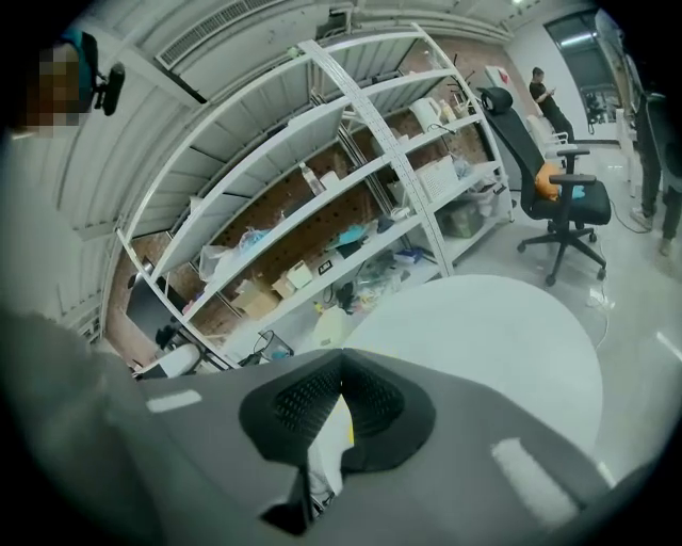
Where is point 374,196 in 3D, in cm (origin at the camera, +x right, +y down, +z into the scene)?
(29.1, -67.8, 139.3)

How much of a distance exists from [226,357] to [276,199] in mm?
1455

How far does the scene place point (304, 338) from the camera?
131.8 centimetres

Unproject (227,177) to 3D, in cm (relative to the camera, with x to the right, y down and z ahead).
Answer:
(-63.2, -51.0, 70.2)

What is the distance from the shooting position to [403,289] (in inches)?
43.82

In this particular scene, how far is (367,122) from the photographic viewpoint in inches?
28.17

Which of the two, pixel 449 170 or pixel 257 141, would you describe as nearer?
pixel 449 170

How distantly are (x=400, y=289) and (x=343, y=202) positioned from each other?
36.58 inches

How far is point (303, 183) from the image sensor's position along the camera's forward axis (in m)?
1.34

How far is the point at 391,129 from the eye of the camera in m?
1.08

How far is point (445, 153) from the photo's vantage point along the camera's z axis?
1.35m

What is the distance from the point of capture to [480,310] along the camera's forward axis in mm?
242

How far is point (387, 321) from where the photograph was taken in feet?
1.20

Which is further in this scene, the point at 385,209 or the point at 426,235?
the point at 385,209

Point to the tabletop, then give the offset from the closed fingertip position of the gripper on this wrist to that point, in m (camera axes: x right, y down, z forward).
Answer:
(480, 332), offset (0.240, 0.052, 0.110)

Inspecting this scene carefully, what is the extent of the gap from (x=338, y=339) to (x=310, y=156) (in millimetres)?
1432

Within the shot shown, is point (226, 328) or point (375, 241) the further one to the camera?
point (226, 328)

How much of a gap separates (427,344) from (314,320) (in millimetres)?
1305
